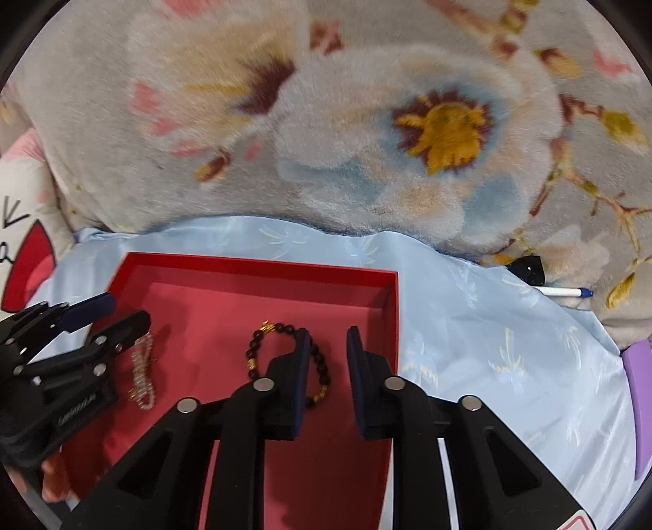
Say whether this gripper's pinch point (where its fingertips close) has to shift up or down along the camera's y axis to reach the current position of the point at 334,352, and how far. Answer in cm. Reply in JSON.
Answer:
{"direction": "down", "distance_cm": 2.0}

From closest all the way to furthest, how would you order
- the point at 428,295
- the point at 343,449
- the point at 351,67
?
the point at 351,67, the point at 343,449, the point at 428,295

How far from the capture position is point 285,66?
117 mm

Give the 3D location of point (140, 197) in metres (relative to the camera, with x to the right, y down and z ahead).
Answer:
(-0.241, -0.098, 0.249)

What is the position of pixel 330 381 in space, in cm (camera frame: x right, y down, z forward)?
(0.2, 7.3, 16.2)

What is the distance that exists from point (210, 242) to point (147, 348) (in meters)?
0.136

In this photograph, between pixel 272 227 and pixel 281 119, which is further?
pixel 272 227

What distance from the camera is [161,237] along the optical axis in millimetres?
278

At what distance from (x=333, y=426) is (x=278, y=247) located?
15.9cm

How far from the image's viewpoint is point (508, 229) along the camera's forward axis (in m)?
0.193

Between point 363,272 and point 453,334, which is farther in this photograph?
point 453,334

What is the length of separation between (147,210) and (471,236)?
390 millimetres

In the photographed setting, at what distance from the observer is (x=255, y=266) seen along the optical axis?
172mm

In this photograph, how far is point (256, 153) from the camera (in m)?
0.185

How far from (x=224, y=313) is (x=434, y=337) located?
17.0 cm

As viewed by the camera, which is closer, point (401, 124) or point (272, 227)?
point (401, 124)

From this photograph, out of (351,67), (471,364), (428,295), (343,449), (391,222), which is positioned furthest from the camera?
(391,222)

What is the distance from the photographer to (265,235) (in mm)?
240

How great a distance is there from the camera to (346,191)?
204 mm

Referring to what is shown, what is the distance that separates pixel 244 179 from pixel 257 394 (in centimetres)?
19.6

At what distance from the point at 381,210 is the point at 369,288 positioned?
8.0cm

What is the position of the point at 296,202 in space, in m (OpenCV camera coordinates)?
(-0.030, -0.067, 0.231)

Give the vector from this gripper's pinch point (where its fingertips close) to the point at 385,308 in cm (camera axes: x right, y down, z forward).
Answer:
(4.0, -1.2, 4.7)

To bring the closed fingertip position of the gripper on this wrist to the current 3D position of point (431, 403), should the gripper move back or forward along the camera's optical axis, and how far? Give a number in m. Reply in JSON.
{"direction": "back", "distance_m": 0.063}

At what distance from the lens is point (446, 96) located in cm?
11.1

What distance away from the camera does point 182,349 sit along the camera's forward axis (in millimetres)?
180

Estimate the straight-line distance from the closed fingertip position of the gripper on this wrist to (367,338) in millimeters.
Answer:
59
